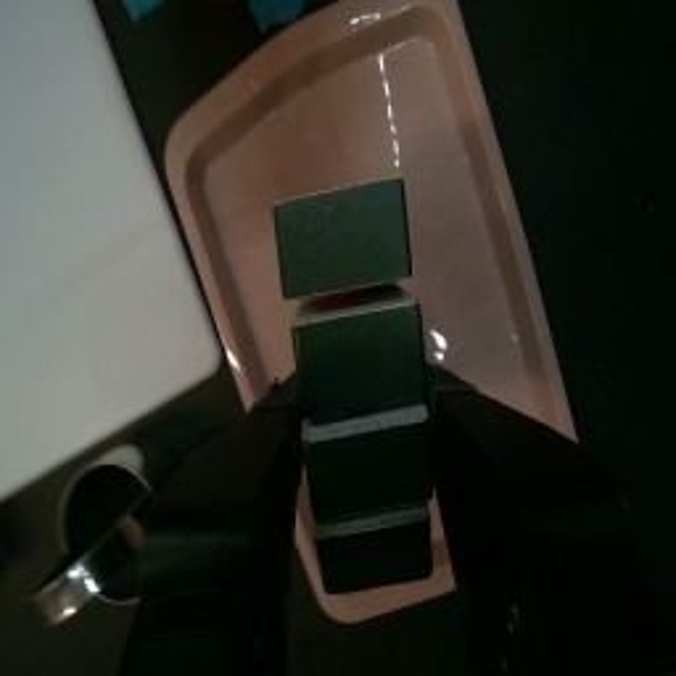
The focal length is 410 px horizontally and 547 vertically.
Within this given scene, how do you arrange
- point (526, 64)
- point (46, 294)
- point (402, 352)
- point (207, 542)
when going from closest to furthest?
point (207, 542)
point (402, 352)
point (526, 64)
point (46, 294)

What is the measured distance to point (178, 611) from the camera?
0.225 feet

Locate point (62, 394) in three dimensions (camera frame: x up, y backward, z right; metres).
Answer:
(-0.023, -0.229, -0.156)

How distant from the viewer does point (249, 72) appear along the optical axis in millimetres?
200

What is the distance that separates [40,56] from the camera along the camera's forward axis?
0.207m

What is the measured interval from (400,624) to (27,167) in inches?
10.86

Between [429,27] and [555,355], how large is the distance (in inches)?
5.37

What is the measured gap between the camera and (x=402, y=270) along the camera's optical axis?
10.4 centimetres

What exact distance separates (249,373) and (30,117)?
0.492ft

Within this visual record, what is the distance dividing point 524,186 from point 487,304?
0.048 metres

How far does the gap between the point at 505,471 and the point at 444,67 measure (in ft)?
0.562

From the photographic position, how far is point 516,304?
8.33 inches

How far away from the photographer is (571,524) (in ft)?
0.233

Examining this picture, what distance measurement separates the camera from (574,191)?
20.7cm

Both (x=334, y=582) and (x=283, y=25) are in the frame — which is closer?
(x=334, y=582)

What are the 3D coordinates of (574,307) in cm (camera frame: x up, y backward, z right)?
(1.2, -21.4, 12.2)

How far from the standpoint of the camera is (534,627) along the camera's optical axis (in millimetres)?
70

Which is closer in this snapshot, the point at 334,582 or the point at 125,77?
the point at 334,582

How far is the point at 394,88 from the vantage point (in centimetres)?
20.4

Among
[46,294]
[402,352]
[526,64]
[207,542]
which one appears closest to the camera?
[207,542]

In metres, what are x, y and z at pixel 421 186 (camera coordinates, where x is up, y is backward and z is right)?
(0.058, -0.209, 0.041)

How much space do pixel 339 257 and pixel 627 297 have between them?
185 millimetres
